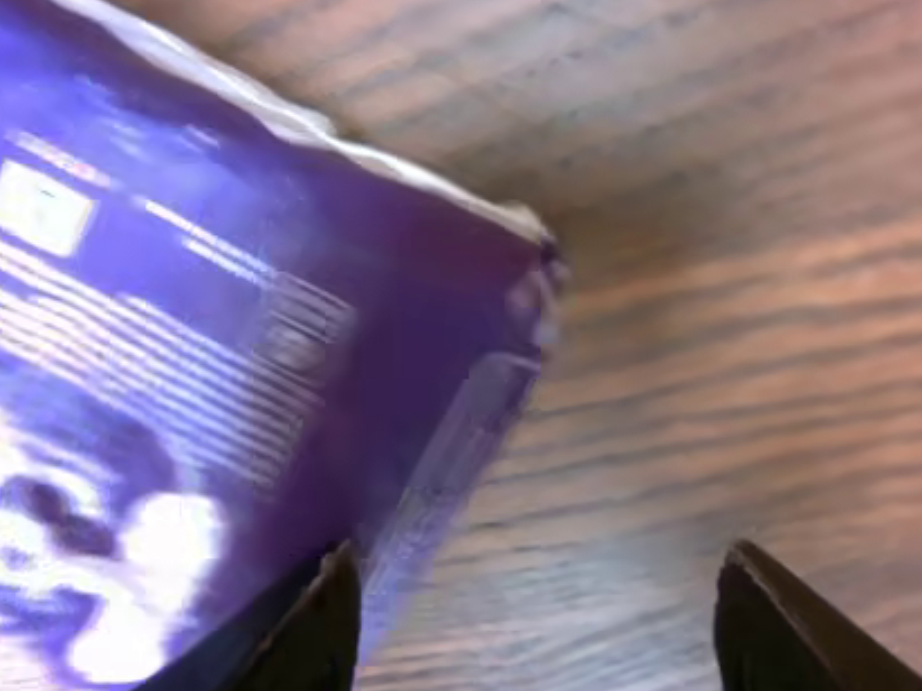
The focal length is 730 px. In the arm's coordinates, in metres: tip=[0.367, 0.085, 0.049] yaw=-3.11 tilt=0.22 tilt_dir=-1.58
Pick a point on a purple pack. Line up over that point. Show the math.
Purple pack: at (189, 326)
Spot straight below the gripper: (532, 423)
Offset right in the picture: about -0.043 m
Offset up in the picture: about 0.033 m
Picture right, in the arm's axes = (cos(yaw), sin(yaw)) = (cos(-3.11), sin(-3.11)) = (-1.000, -0.032)
Picture up, in the arm's axes = (-sin(yaw), cos(yaw)) = (0.032, -1.000)
Move = offset right * picture right + offset up * picture up = -0.043 * (-1.000, -0.032) + 0.033 * (0.032, -1.000) = (0.044, -0.032) m
New position = tip + move = (0.367, 0.085) + (0.044, -0.032) = (0.411, 0.053) m
Distance to move = sqrt(0.044^2 + (-0.032)^2) = 0.054 m
Lined up already (within 0.02 m)? 0.054 >= 0.02, so no
